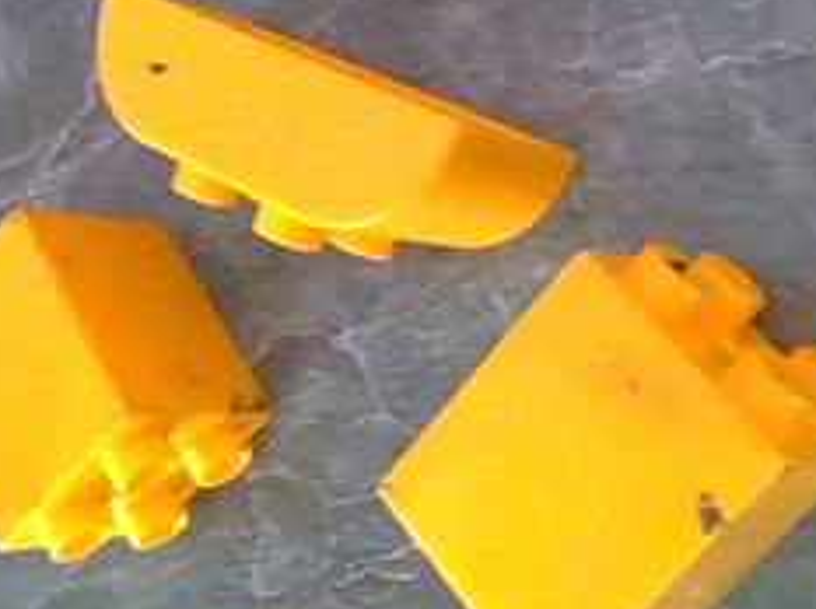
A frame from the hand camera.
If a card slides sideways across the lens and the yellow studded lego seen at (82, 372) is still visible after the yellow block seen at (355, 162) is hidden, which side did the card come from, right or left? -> Right
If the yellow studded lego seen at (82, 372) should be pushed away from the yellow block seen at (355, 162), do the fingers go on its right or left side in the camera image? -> Right
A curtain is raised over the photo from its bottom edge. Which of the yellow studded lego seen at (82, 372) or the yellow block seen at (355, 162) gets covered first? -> The yellow studded lego
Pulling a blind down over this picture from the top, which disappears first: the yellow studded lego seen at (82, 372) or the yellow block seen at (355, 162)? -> The yellow block
